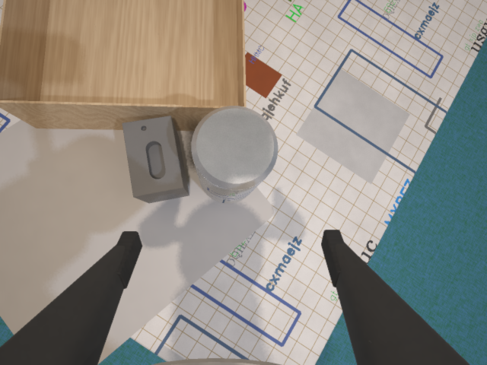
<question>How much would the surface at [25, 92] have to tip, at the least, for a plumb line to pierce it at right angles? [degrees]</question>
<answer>90</answer>
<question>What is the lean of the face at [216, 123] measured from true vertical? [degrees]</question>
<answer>90</answer>
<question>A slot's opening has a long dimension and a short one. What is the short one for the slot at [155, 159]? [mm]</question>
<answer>15</answer>
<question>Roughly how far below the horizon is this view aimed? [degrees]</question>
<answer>79</answer>
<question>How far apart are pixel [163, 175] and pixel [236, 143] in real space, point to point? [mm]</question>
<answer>95</answer>
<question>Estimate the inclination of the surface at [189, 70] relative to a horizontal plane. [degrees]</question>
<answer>0</answer>
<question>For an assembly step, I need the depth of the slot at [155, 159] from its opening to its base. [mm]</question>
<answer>11</answer>
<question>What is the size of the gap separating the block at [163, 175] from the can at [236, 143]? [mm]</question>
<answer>14</answer>
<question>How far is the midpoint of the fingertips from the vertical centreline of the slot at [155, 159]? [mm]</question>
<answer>92</answer>
